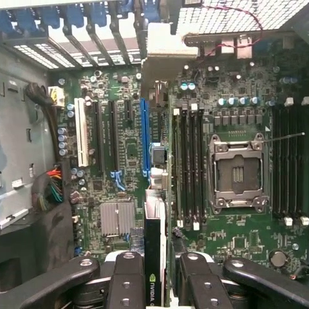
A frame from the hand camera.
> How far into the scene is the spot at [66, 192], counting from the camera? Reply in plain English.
Measured from the camera, the spot at [66, 192] is 314 mm away.
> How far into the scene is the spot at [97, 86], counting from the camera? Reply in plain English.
Measured from the camera, the spot at [97, 86] is 323 mm away.
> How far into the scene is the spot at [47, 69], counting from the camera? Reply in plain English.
Measured from the camera, the spot at [47, 69] is 308 mm away.
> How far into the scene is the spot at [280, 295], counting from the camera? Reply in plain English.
Measured from the camera, the spot at [280, 295] is 83 mm away.
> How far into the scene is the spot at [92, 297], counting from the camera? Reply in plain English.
Measured from the camera, the spot at [92, 297] is 92 mm away.
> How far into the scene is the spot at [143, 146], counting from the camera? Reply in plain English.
Measured from the camera, the spot at [143, 146] is 322 mm away.
